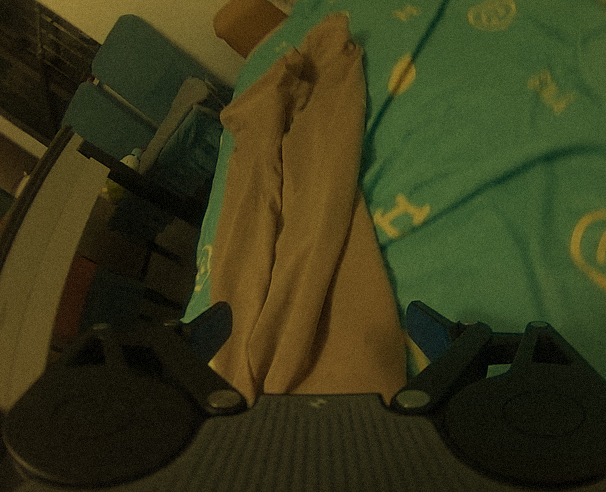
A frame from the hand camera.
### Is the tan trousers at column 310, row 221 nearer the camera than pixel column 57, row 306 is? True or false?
true

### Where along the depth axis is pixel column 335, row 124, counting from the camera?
about 33.1 cm

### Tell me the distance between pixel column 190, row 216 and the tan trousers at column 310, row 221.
about 80.7 cm

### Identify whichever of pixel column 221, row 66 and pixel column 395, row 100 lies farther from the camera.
pixel column 221, row 66

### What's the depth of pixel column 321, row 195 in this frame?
about 29.3 cm

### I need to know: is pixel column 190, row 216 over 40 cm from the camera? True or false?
true

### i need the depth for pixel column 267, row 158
about 42.9 cm

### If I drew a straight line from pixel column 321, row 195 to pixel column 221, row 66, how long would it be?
about 124.6 cm

